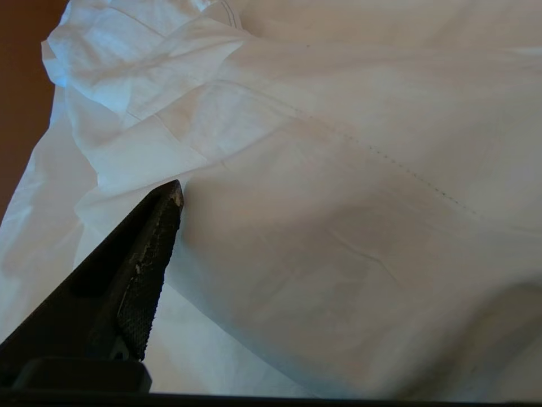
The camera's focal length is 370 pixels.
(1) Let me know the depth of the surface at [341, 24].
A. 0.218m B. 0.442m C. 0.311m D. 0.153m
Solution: A.
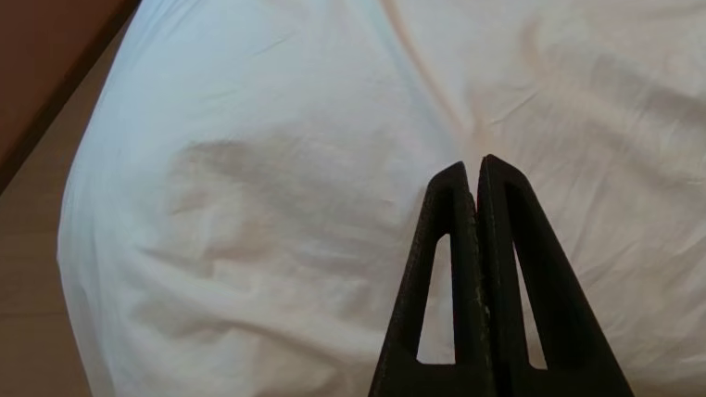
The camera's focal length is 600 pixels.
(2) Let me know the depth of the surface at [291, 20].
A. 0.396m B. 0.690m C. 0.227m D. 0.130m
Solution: A.
